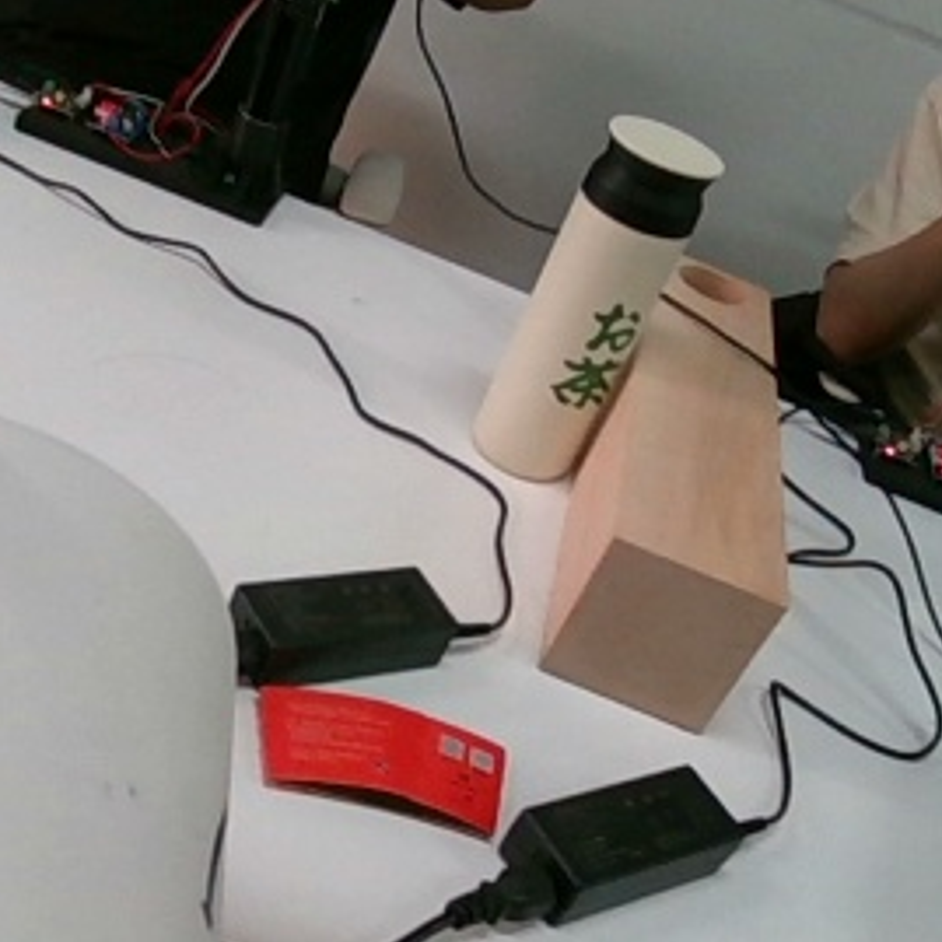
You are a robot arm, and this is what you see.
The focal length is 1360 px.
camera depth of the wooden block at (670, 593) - 66.4 centimeters.
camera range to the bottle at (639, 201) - 73.9 centimeters.
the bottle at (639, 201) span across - 6.5 centimeters.
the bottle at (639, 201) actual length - 21.7 centimeters.
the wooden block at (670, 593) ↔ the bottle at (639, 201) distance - 22.9 centimeters.
